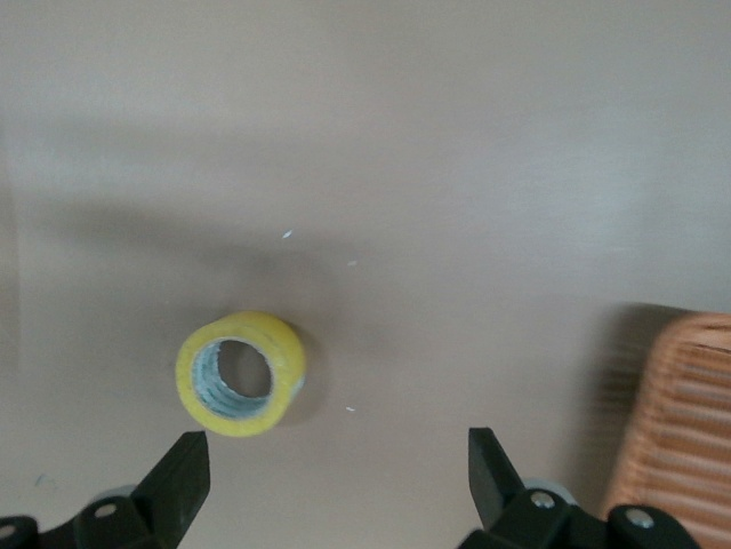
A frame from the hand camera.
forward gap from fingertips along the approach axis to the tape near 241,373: 27.3 centimeters
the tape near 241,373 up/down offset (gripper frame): down: 6.9 centimeters
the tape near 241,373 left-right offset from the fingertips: left: 11.3 centimeters
